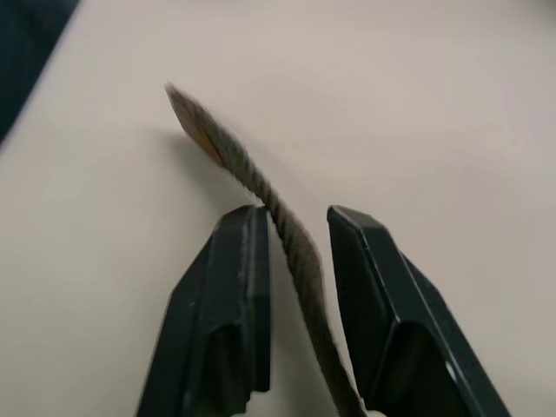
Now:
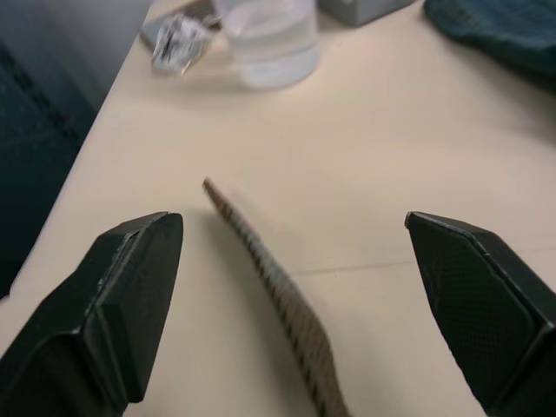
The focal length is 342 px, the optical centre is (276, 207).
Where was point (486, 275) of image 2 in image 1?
on the gripper
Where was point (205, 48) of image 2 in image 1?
out of view
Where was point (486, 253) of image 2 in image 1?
on the gripper
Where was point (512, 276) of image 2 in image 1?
on the gripper
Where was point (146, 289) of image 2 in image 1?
on the gripper
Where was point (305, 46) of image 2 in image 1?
out of view
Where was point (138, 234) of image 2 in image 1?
on the gripper
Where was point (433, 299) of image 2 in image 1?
on the gripper
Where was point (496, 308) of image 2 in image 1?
on the gripper
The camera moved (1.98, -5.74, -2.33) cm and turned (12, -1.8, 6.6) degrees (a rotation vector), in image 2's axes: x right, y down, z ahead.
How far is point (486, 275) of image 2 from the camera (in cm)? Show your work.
Match in image 1: it moves with the camera, so can't triangulate
Estimated depth ~ 6.5 cm
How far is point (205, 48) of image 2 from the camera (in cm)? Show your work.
Match in image 1: out of view, so can't triangulate
Estimated depth ~ 36.0 cm
